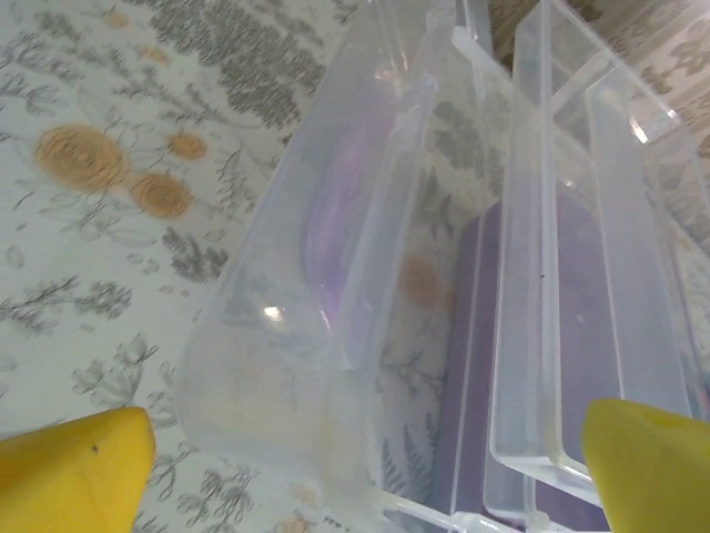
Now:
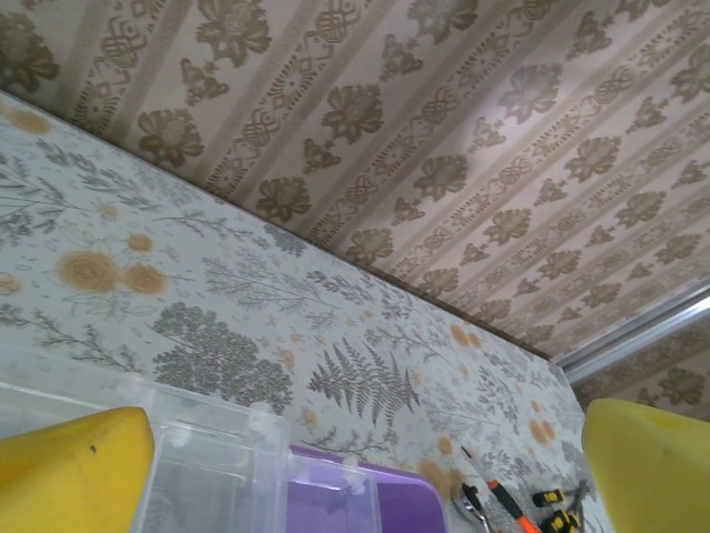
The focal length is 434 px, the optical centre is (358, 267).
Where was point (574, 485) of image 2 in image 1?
out of view
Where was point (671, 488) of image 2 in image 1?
on the gripper
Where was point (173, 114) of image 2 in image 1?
out of view
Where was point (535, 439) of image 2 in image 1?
out of view
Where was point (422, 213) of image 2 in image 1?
[668, 88]
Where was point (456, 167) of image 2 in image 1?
out of view
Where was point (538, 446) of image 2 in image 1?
out of view
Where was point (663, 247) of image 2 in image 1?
out of view
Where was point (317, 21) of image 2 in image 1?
out of view
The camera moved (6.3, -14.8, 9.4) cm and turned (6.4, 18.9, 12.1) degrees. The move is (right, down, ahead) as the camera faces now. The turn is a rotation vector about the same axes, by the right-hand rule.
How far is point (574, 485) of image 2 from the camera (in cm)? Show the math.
Match in image 1: out of view, so can't triangulate
Depth by eye ~ 61.4 cm
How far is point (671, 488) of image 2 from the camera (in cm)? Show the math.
Match in image 1: it moves with the camera, so can't triangulate
Depth by eye ~ 6.8 cm
